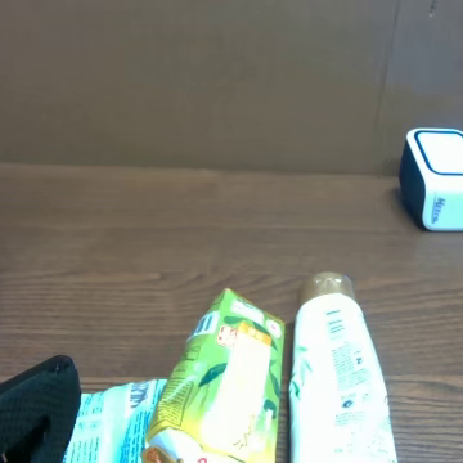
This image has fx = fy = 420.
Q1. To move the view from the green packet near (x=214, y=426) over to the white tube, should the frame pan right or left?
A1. right

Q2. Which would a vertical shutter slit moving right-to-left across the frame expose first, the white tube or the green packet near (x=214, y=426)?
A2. the white tube

